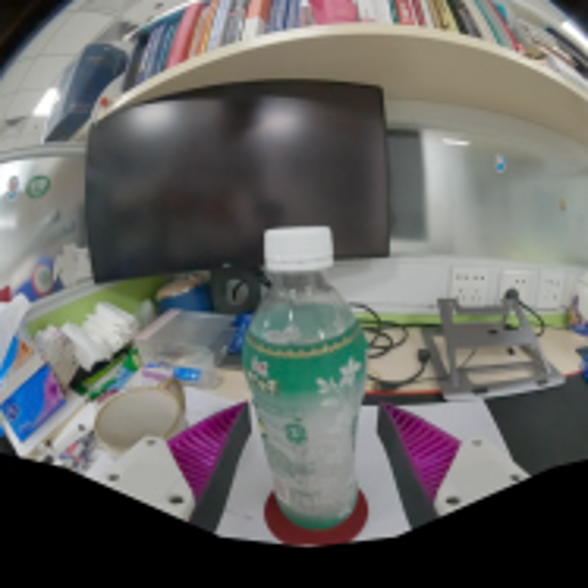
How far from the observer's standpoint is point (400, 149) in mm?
458

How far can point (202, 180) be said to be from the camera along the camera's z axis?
0.398 meters

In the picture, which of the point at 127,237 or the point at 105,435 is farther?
the point at 127,237

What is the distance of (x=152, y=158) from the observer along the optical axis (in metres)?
0.374

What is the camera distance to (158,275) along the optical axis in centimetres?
43.9

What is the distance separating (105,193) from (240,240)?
10.81 inches

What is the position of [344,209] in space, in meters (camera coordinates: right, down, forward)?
(0.081, -0.139, 0.430)

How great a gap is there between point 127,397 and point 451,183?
61.6 centimetres

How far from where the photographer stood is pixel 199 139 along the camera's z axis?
0.376 m

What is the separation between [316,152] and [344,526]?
0.479m

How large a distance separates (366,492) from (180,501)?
195mm

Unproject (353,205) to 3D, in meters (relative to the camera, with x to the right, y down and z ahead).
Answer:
(0.097, -0.145, 0.428)

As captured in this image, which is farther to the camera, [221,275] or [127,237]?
[221,275]

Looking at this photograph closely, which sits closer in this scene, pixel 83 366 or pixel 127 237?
pixel 83 366

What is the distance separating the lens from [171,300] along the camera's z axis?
521 millimetres

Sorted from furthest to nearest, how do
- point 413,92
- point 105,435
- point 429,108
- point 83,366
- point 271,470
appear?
point 429,108 > point 413,92 > point 83,366 > point 105,435 > point 271,470

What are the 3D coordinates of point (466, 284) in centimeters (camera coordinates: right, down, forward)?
(34.3, -2.0, 47.0)

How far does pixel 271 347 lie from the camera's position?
11.0 centimetres

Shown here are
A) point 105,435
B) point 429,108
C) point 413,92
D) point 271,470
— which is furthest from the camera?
point 429,108

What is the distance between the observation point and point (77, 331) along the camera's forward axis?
0.326m

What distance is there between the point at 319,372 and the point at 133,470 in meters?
0.084

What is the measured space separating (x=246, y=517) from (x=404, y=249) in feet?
1.702

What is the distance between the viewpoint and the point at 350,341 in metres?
0.113
